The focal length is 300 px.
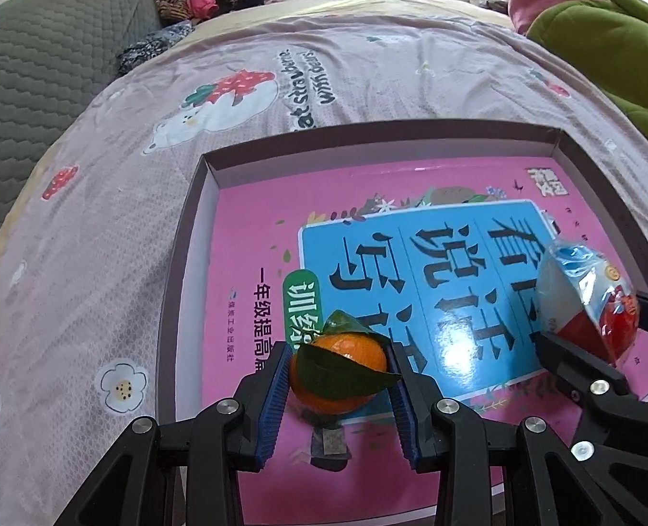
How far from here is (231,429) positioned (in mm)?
70

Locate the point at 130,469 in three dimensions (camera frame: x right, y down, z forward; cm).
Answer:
(-5.2, 5.3, 5.1)

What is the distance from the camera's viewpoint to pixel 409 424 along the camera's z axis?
7.1cm

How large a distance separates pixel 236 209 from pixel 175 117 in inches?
7.90

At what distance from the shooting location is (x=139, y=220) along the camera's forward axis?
199mm

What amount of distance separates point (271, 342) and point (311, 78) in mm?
290

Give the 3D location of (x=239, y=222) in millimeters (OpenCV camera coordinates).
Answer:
(-55, -26, 187)

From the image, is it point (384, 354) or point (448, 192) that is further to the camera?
point (448, 192)

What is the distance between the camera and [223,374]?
0.443ft

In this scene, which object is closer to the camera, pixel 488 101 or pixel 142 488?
pixel 142 488

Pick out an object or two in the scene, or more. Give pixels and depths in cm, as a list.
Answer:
- mauve strawberry-print bedsheet [106,242]: 19.2 cm
- shallow mauve cardboard box lid [187,242]: 15.9 cm
- pink book cover [251,309]: 15.3 cm

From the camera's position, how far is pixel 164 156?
0.242 meters

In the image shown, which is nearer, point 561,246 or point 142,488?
point 142,488

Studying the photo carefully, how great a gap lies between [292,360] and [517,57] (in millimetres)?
555

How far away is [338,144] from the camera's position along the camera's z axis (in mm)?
197

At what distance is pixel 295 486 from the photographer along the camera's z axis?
0.340 feet

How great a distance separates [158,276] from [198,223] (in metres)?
0.043

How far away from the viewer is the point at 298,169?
0.663 feet
